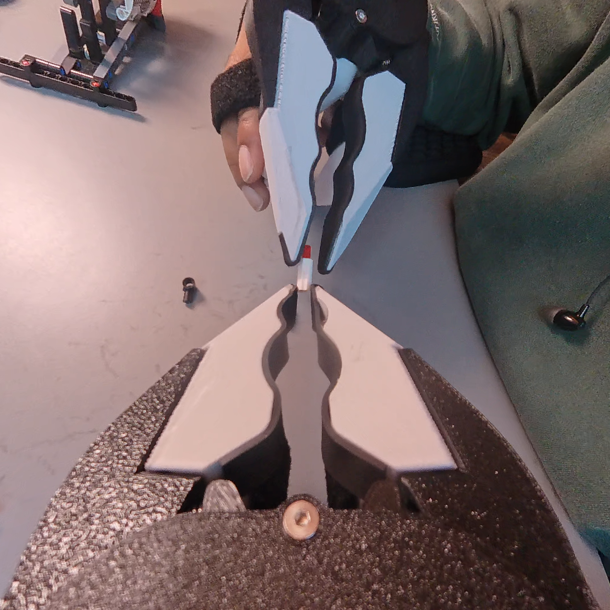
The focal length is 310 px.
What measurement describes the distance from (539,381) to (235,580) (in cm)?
22.2

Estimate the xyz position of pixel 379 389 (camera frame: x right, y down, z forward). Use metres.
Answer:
(0.020, 0.023, 0.081)

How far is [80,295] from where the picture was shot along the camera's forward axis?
182 mm

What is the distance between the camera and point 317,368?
0.19 m

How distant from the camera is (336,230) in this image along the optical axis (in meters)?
0.15

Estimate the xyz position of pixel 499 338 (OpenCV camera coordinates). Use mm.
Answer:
(142, 25, 224)

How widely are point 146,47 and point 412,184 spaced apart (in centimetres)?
29.8

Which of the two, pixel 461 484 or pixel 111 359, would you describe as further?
pixel 111 359

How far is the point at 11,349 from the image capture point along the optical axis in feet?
0.52

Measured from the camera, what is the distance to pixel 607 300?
0.17 m

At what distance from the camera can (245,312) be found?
0.20m

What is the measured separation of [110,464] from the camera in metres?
0.06

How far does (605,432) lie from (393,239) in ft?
0.62

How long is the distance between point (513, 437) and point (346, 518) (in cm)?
20.6

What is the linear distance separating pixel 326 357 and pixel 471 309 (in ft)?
0.64

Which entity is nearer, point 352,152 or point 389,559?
point 389,559

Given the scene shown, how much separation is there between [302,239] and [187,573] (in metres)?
0.12

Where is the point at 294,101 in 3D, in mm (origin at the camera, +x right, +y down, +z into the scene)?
(-4, -87, 139)

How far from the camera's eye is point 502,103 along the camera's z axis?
0.32 metres

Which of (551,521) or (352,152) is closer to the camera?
(551,521)

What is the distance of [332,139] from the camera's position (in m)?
0.18
